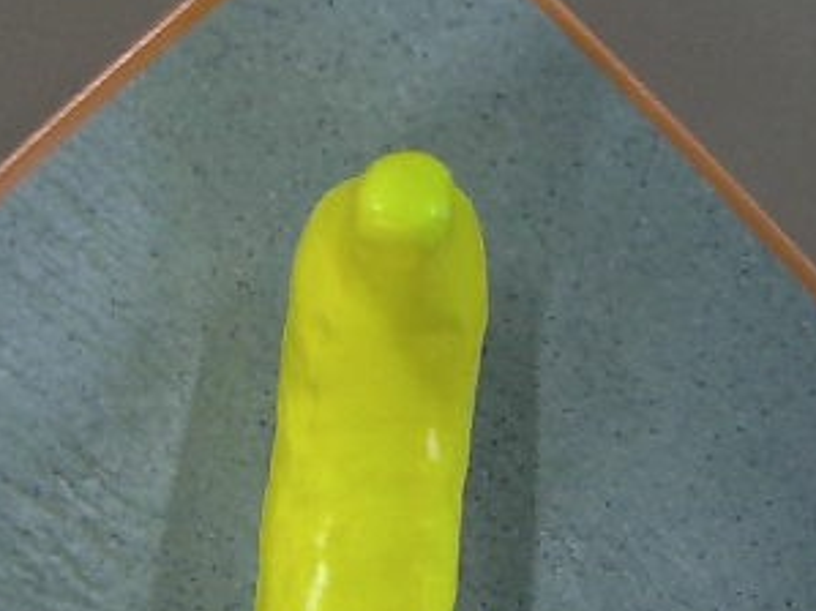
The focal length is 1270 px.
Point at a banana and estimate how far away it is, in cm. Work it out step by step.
Position in the image: (383, 328)
Edge pixels: (271, 458), (461, 477)
Size in the image = √((461 - 271)² + (477 - 458)²) = 191 px
Actual size ≈ 3.3 cm
Distance from the camera = focal length × actual size / size in the image = 1270 × 3.3 / 191 = 21.9 cm
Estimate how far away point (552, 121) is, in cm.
23.7
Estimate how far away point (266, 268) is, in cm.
22.9
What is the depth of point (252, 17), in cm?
21.9
